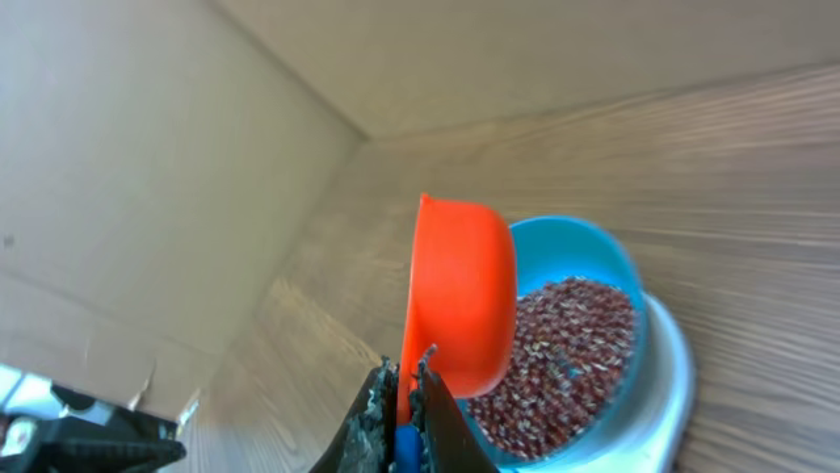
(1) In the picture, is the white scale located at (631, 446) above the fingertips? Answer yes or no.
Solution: no
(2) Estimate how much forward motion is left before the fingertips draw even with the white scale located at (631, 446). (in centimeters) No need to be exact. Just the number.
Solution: 11
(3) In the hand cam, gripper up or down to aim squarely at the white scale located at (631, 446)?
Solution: down
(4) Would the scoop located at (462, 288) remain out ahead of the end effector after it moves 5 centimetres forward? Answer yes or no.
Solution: no
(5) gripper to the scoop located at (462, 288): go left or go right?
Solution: right
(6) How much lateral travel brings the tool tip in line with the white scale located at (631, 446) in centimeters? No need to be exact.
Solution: right: 13
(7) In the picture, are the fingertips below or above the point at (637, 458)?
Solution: above
